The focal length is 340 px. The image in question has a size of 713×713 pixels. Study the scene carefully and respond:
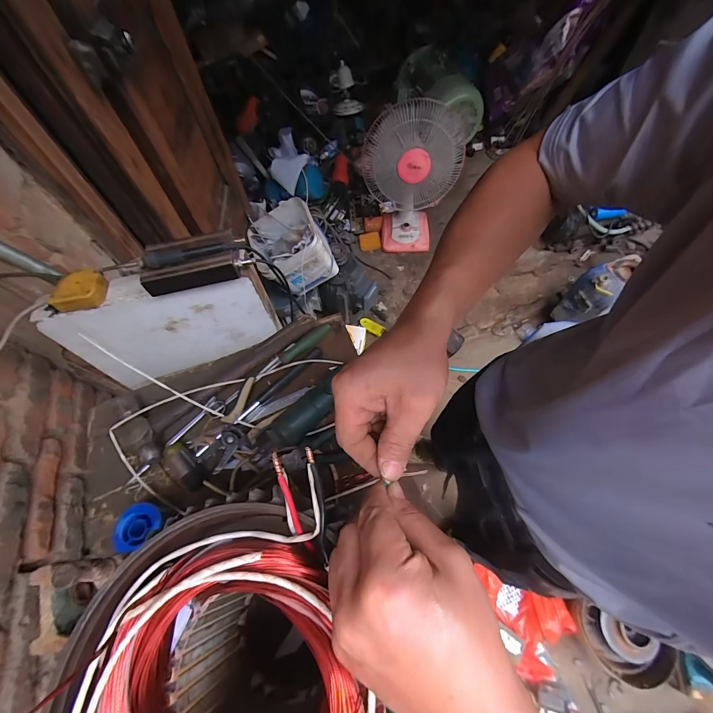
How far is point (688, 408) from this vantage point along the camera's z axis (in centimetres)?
17.7

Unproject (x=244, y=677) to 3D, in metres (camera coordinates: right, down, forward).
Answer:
(-0.119, 0.342, 0.359)

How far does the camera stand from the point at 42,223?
0.615 m

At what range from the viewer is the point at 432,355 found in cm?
23.2

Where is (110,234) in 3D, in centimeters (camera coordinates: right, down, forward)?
(-55.9, -27.7, 76.7)

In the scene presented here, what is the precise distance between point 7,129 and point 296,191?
110.6 cm

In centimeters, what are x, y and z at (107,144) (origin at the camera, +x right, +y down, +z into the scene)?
(-52.2, -44.4, 70.7)

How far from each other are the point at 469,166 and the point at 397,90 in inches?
23.19

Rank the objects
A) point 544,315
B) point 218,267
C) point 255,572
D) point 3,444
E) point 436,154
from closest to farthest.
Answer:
point 255,572
point 218,267
point 3,444
point 436,154
point 544,315

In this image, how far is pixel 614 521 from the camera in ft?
0.776

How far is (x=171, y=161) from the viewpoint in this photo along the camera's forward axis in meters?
0.865

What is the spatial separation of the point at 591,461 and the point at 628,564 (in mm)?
82

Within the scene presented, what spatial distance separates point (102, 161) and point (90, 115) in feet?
0.287

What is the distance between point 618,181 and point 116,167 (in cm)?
92.4

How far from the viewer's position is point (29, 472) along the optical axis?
2.078ft

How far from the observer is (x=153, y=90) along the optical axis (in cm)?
78.7

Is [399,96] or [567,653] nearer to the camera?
[567,653]

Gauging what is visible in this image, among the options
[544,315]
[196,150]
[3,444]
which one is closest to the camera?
[3,444]

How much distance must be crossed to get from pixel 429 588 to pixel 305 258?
39.69 inches

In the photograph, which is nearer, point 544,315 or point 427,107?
point 427,107

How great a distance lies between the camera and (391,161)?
131.7 cm

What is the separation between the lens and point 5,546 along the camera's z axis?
0.555 metres

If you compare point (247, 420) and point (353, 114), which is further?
point (353, 114)
